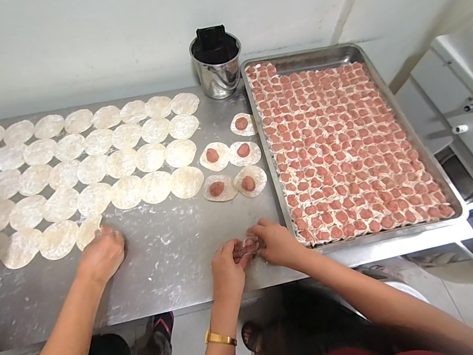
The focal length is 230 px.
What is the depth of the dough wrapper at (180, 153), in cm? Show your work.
Endpoints: (164, 151), (196, 151)
Physical size ≈ 8.6 cm
Size in the image = 196 − 164 = 32 px
Distance = focal length × physical size ÷ size in the image = 230 × 8.6 ÷ 32 = 61.8 cm
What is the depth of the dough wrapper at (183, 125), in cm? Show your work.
Endpoints: (169, 126), (198, 126)
Physical size ≈ 8.6 cm
Size in the image = 198 − 169 = 29 px
Distance = focal length × physical size ÷ size in the image = 230 × 8.6 ÷ 29 = 68.2 cm
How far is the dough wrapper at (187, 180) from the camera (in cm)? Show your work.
Endpoints: (170, 181), (203, 181)
Physical size ≈ 8.4 cm
Size in the image = 203 − 170 = 33 px
Distance = focal length × physical size ÷ size in the image = 230 × 8.4 ÷ 33 = 58.5 cm
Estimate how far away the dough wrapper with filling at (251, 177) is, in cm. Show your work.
Endpoints: (261, 168), (241, 193)
Physical size ≈ 8.1 cm
Size in the image = √((261 − 241)² + (193 − 168)²) = 32 px
Distance = focal length × physical size ÷ size in the image = 230 × 8.1 ÷ 32 = 58.2 cm
